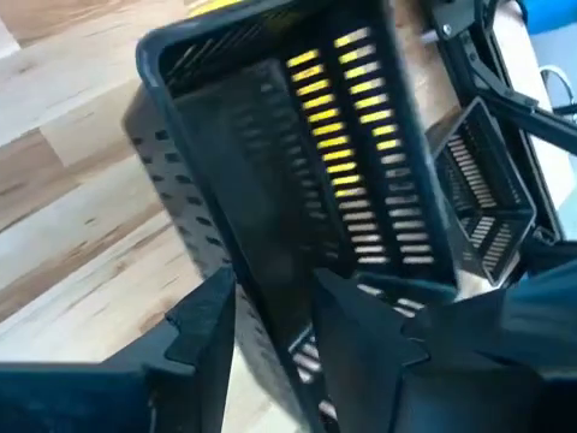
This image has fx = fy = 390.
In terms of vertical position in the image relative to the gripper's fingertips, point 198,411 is further down.
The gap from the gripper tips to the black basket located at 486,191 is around 428 mm.
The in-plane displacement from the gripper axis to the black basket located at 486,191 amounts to 264 mm right and 65 mm down.
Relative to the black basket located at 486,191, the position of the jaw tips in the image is lower.
